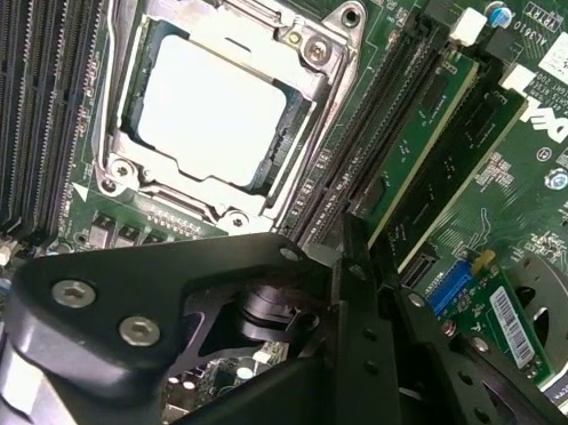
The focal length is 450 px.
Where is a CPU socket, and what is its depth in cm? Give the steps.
Location: (231, 88)
Edges: (112, 86), (331, 123)
Size in the image = sqrt((331 - 112)^2 + (123 - 86)^2) = 222 px
Physical size: about 7.5 cm
Distance = focal length * physical size / size in the image = 450 * 7.5 / 222 = 15.2 cm
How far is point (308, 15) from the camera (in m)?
0.136
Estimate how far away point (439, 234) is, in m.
0.182
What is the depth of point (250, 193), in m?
0.170
